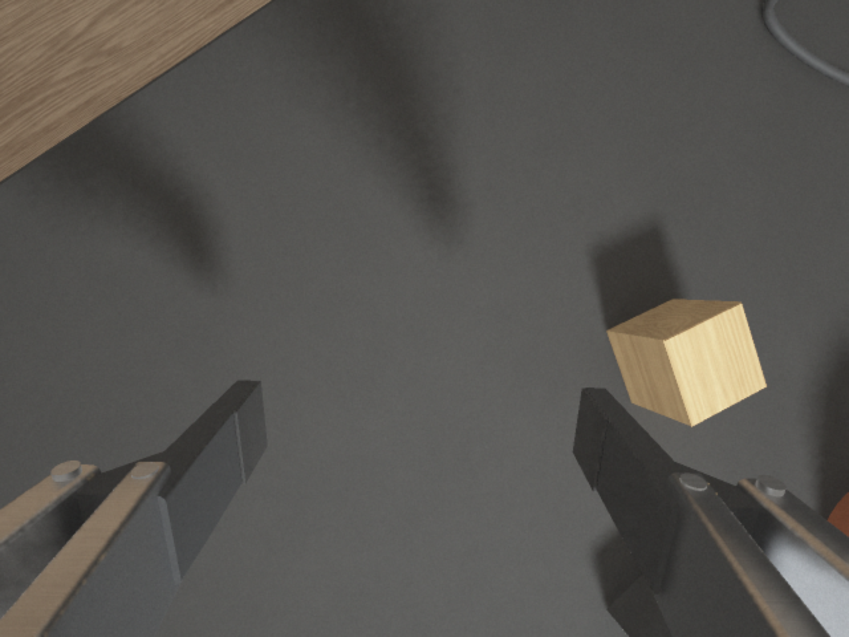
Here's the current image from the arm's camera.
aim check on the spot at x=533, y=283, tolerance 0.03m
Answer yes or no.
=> No
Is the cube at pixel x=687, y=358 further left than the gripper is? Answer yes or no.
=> No
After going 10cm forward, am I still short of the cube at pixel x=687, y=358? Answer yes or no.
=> No
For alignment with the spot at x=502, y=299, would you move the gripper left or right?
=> Right
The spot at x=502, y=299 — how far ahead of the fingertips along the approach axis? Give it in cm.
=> 7.8cm
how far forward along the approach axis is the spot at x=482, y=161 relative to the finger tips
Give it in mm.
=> 90mm
